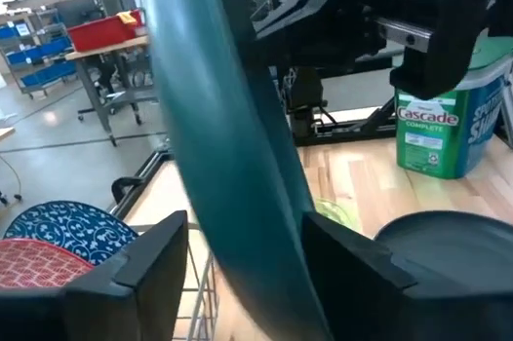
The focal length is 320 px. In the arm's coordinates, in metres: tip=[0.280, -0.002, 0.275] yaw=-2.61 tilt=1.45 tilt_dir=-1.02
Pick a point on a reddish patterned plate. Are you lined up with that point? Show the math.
Reddish patterned plate: at (20, 262)
Where the gripper would land if it went straight down: below the picture
Gap right in the picture ≈ -0.217 m
Gap up in the picture ≈ 0.130 m
Picture right, in the arm's axes = (cos(yaw), sin(yaw)) = (cos(-2.61), sin(-2.61)) = (-0.862, -0.507)
Picture up, in the arm's axes = (-sin(yaw), cos(yaw)) = (0.507, -0.862)
Move = gap right · picture right + gap up · picture up = -0.217 · (-0.862, -0.507) + 0.130 · (0.507, -0.862) = (0.253, -0.002) m
Target = tip + move = (0.280, -0.002) + (0.253, -0.002) = (0.533, -0.004) m
Length of the move = √(0.253² + (-0.002)²) = 0.253 m
Lined up (within 0.02 m)? 0.253 ≥ 0.02, so no
